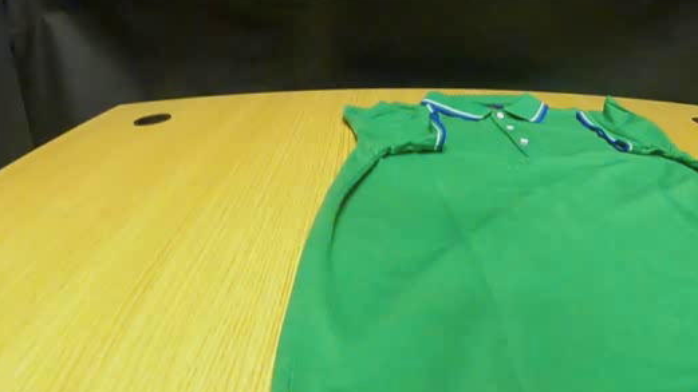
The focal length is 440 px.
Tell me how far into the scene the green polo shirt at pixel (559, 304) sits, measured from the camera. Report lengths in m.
I'd say 0.212m.
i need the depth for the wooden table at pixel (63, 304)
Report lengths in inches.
Roughly 8.8in.
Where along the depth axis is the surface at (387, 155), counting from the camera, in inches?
Approximately 15.8in.
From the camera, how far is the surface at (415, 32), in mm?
The depth is 679mm.
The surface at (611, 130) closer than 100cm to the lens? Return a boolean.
True
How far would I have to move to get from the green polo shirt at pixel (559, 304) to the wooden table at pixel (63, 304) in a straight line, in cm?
30.1cm or so.
